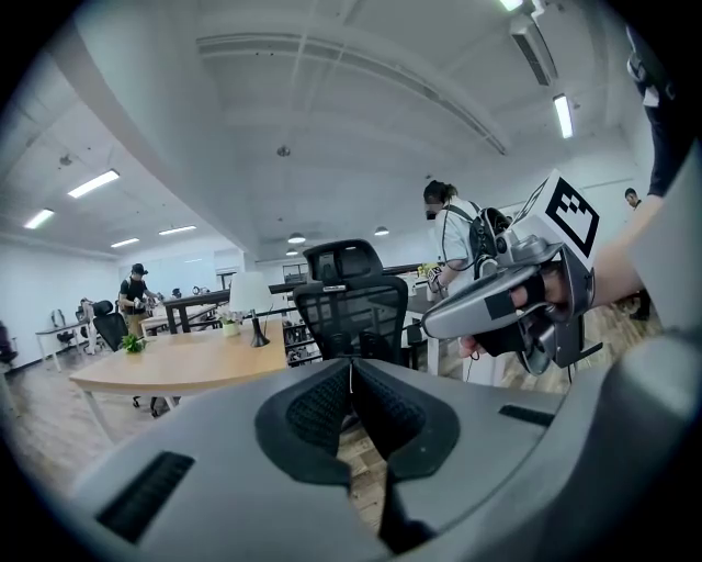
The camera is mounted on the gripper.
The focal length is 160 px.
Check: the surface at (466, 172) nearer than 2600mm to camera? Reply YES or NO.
NO.
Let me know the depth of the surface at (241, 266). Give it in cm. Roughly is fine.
537cm.
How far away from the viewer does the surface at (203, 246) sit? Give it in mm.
4689mm.
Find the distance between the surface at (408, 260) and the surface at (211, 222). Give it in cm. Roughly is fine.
690cm.
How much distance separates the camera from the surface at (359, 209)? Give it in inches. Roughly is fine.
236in.
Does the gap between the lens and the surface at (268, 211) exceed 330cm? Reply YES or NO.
YES.
